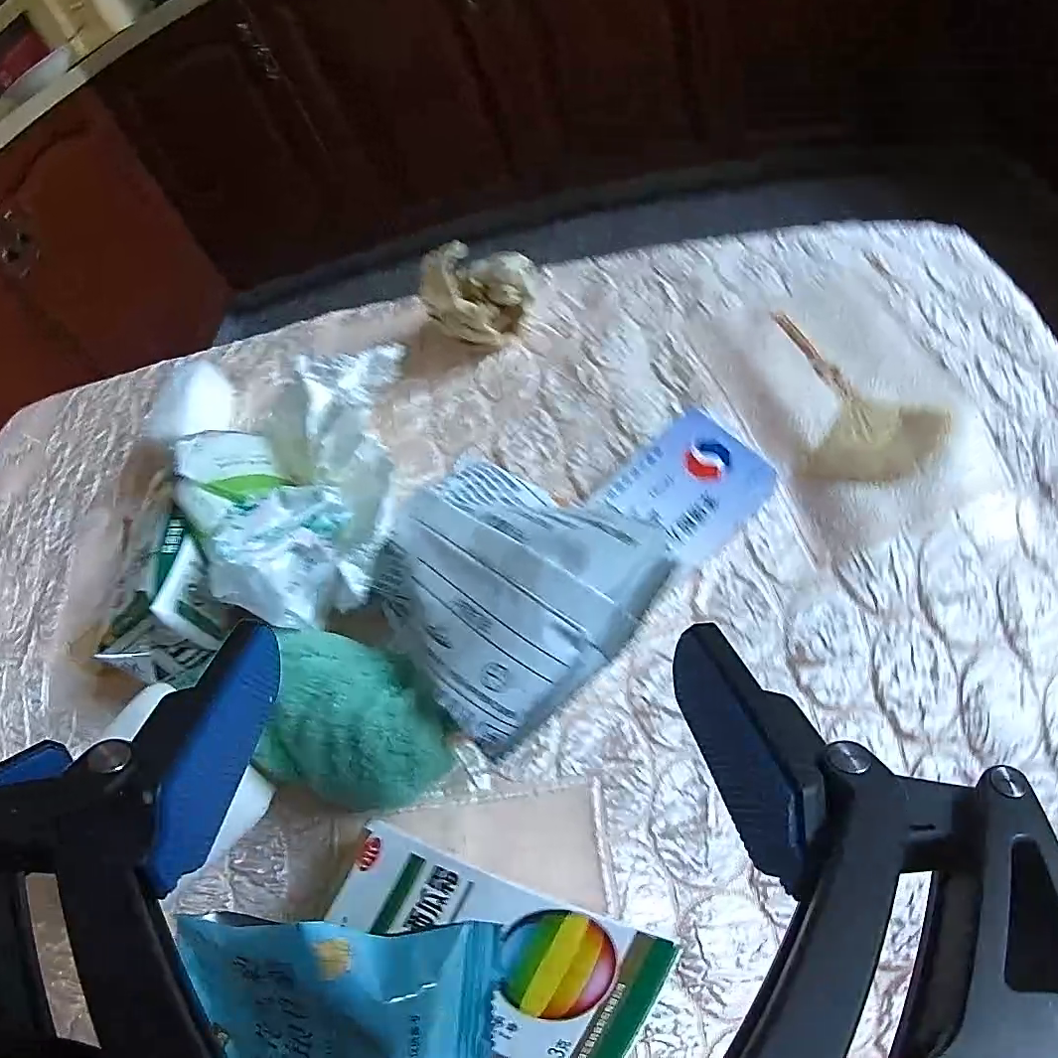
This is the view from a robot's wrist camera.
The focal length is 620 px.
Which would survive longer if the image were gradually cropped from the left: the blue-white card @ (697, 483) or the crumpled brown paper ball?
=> The blue-white card
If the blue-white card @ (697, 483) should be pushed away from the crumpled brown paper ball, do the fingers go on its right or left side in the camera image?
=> Left
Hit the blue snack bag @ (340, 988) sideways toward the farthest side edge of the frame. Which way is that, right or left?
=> Right
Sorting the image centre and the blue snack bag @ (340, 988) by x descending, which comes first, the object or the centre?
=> The centre
